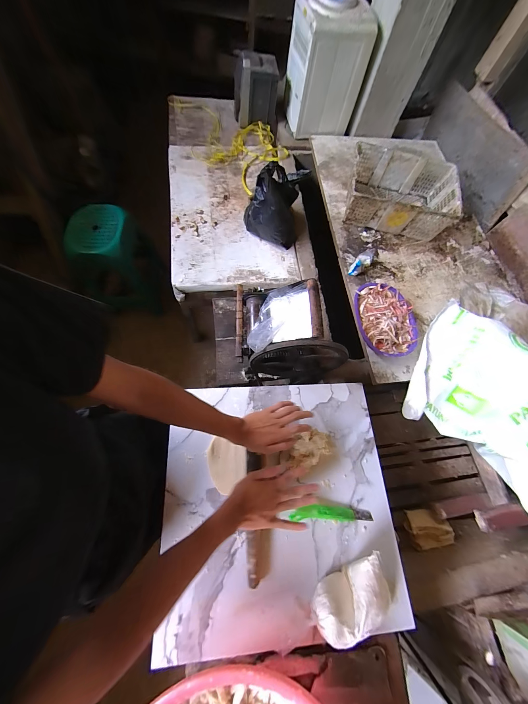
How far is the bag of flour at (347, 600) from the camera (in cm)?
46.1
